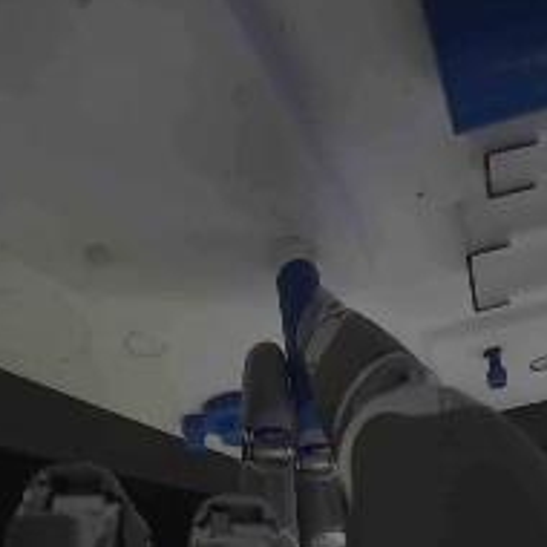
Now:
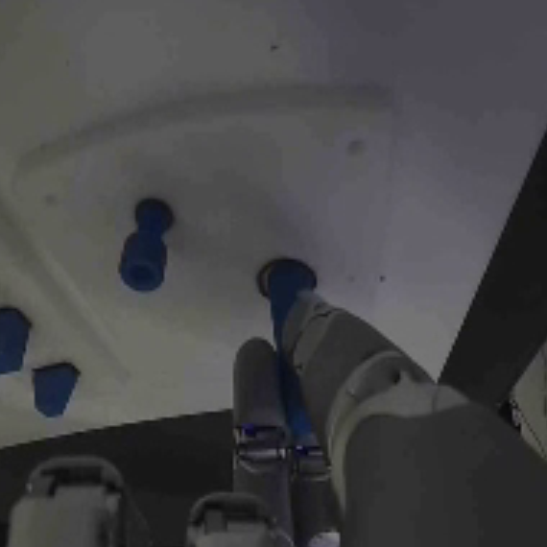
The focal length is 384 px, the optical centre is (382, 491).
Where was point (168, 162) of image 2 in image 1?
[506, 333]
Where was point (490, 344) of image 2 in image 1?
out of view
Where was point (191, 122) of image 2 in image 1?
[520, 320]
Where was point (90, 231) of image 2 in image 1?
[457, 357]
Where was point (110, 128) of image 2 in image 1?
[482, 323]
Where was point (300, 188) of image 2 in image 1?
out of view
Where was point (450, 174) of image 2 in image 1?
out of view
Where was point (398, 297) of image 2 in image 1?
out of view
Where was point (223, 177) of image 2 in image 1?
[528, 334]
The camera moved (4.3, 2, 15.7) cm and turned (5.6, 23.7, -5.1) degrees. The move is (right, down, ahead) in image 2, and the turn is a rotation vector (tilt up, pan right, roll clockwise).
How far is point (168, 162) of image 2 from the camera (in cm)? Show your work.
Same point in image 1: (506, 333)
Lens distortion: too large to triangulate
Depth ≈ 8.0 cm
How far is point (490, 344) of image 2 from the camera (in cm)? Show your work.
Same point in image 1: out of view, so can't triangulate
Depth ≈ 20.4 cm
